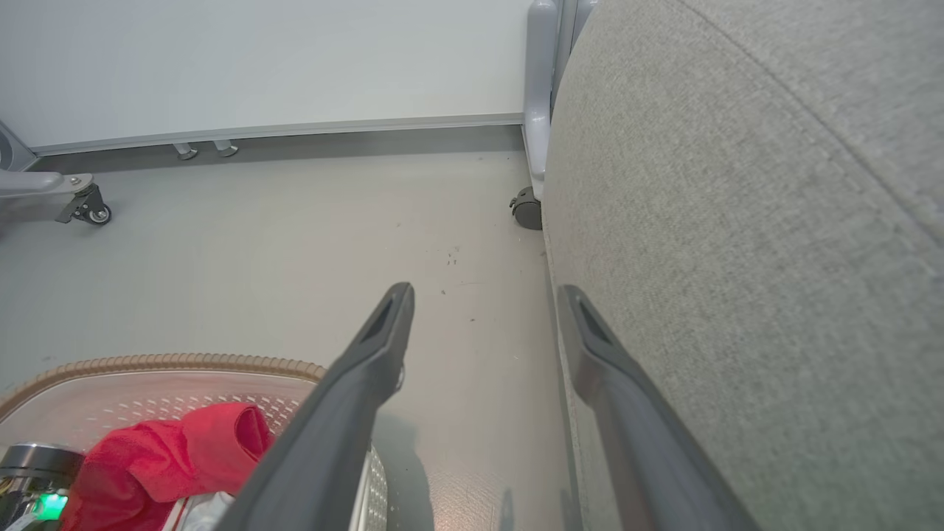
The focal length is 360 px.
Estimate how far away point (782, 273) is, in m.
0.09
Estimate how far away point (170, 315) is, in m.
0.47
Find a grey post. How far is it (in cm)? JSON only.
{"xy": [540, 74], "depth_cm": 53.3}
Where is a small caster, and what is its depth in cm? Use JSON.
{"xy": [94, 214], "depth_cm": 58.0}
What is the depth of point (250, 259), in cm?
52.4
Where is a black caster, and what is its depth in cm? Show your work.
Pixel: (525, 209)
Edge pixels: (524, 188), (526, 228)
Size in the image = sqrt((526 - 524)^2 + (228 - 188)^2) = 40 px
Real size: about 5.7 cm
Distance from the camera = focal length * real size / size in the image = 360 * 5.7 / 40 = 51.3 cm
